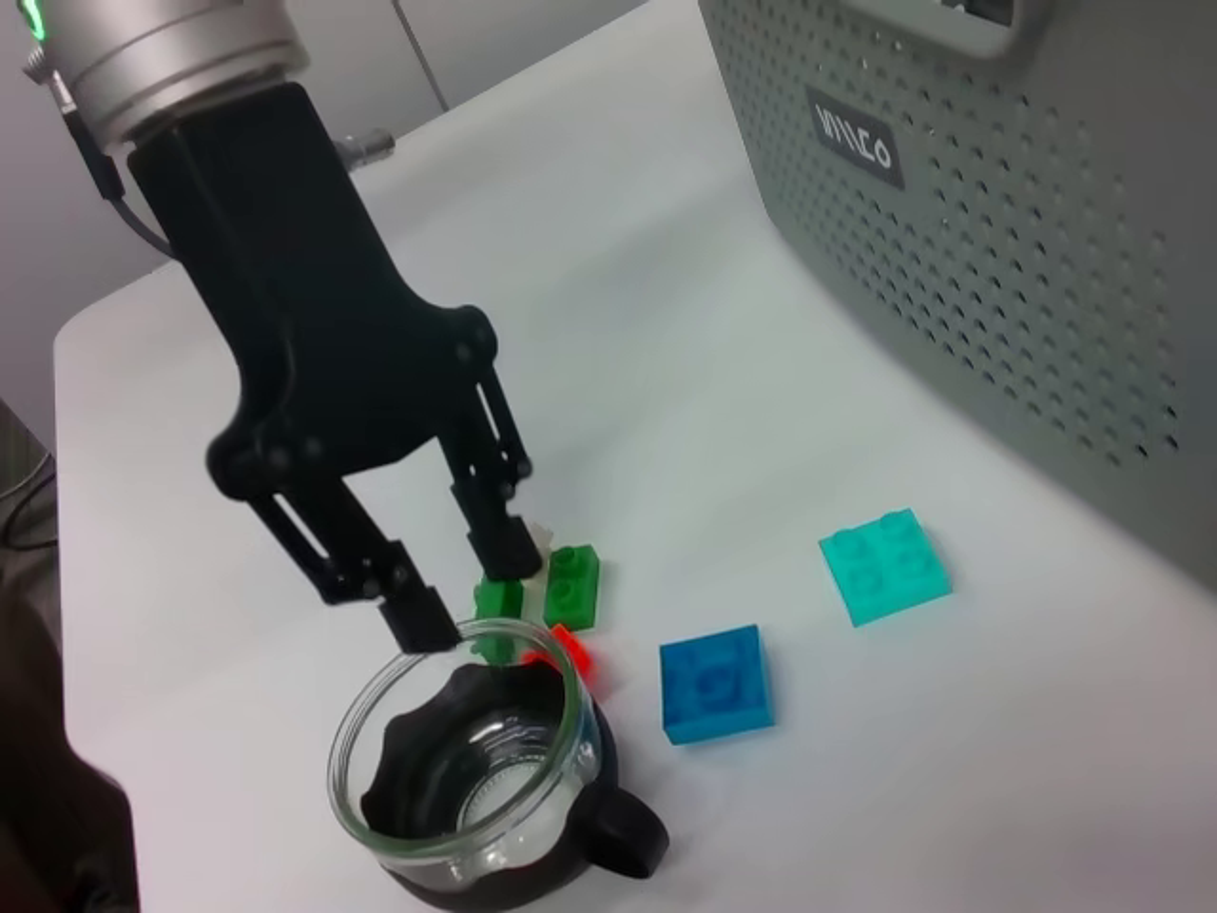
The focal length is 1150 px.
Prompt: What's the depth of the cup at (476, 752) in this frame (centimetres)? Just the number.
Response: 36.2

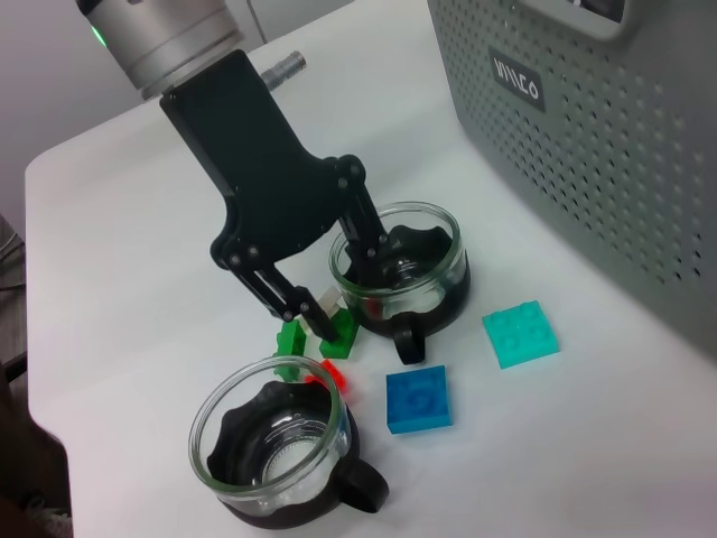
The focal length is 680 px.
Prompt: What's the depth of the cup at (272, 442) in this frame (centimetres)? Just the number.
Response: 36.1

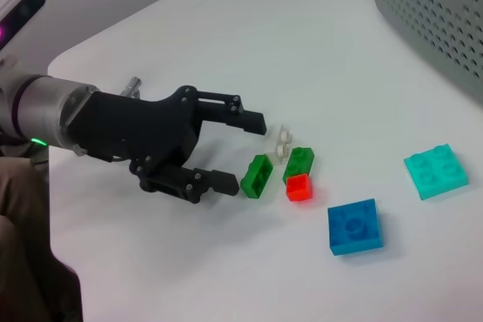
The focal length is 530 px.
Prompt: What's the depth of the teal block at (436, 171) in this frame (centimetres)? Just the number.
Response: 34.6

